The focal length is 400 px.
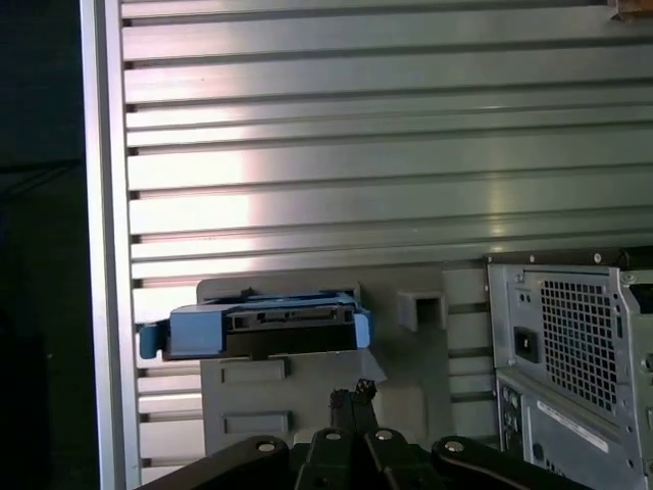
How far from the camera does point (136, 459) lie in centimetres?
35.4

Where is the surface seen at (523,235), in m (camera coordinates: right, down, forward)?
(0.180, -0.013, 0.366)

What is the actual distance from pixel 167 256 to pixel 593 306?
327 millimetres

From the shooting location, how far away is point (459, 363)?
0.361 metres

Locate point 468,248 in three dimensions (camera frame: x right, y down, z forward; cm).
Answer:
(12.9, -0.1, 36.5)

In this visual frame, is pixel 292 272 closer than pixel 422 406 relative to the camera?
No

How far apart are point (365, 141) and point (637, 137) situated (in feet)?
0.832

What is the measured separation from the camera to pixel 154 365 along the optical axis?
1.171 ft

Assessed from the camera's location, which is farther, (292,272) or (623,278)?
(292,272)

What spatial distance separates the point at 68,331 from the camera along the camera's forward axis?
1.156 metres

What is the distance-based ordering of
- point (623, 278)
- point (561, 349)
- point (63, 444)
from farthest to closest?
1. point (63, 444)
2. point (561, 349)
3. point (623, 278)

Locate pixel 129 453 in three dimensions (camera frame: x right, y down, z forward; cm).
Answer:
(-17.5, 18.1, 35.4)

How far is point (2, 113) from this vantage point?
1.199 meters

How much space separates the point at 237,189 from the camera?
0.363 metres

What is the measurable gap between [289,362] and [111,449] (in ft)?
0.577

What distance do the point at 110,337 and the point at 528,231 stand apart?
389 millimetres

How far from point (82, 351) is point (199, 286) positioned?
103.1cm

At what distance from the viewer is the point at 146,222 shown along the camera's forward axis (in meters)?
0.362

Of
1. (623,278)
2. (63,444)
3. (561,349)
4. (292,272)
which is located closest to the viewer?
(623,278)

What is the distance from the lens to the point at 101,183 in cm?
36.1

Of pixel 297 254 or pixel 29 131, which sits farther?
pixel 29 131

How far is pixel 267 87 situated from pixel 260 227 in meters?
0.127

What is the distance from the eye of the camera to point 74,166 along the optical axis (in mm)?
1147
